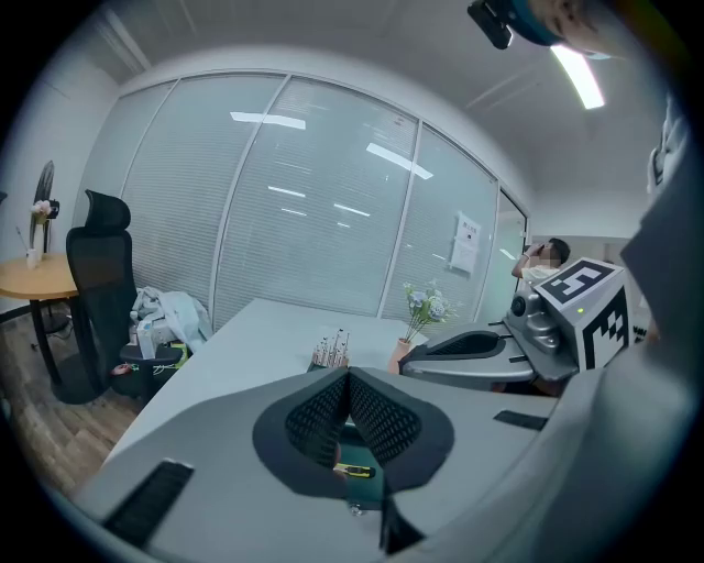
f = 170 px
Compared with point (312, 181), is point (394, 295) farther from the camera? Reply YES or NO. YES
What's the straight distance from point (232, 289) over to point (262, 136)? Looks like 99.0 centimetres.
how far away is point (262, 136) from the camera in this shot Approximately 77.6 centimetres.
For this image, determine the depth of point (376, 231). It's about 106.3 centimetres away.
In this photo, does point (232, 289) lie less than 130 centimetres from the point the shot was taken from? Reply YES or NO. YES
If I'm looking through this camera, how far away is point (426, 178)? About 110.6 centimetres from the camera.
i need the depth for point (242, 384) Close to 30.4 centimetres.
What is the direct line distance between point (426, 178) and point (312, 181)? Close to 85.8 centimetres.
